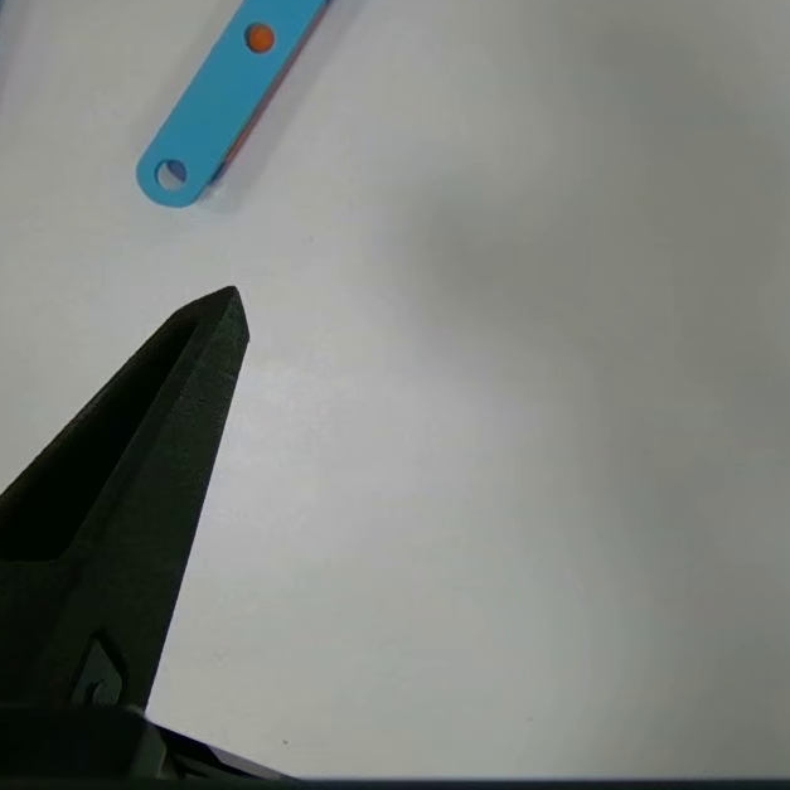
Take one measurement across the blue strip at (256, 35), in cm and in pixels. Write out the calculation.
Physical span ≈ 2.1 cm
Opposite edges: (232, 20), (292, 58)
Apparent span = √((292 − 232)² + (58 − 20)²) = 71 px
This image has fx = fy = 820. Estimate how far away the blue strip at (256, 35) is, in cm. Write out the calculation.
Distance = focal length × physical span ÷ apparent span = 820 × 2.1 ÷ 71 = 24.3 cm
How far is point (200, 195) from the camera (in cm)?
26.6
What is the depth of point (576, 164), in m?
0.276
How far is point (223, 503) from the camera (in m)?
0.277
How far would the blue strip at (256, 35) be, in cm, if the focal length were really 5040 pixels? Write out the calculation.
Distance = focal length × physical span ÷ apparent span = 5040 × 2.1 ÷ 71 = 149.1 cm
